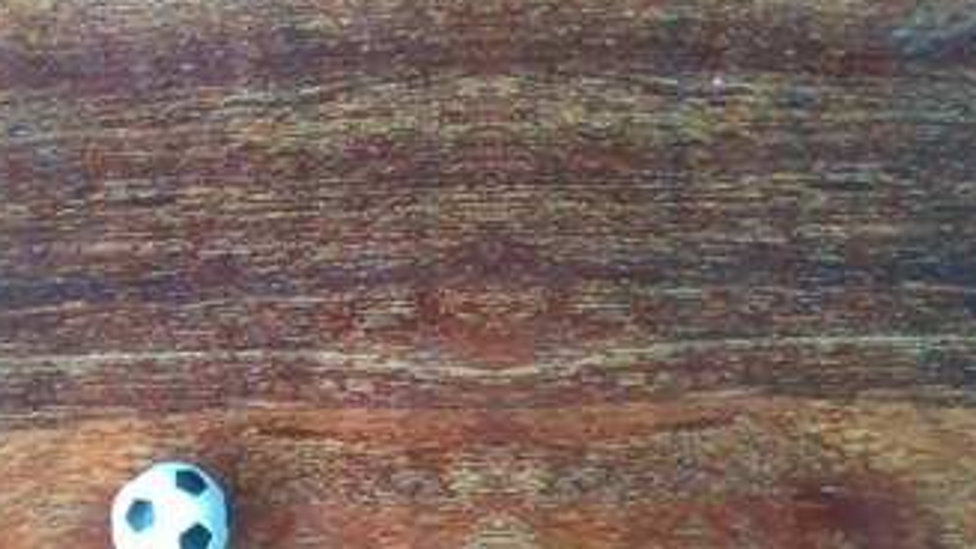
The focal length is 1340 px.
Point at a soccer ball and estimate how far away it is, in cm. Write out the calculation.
Location: (171, 508)
Edge pixels: (111, 522), (228, 522)
Span in pixels = 228 - 111 = 117 px
Physical span ≈ 3.4 cm
Depth = focal length * physical span / span in pixels = 1340 * 3.4 / 117 = 38.9 cm
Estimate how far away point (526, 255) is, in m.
0.42
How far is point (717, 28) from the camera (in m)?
0.43
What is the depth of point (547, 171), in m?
0.42
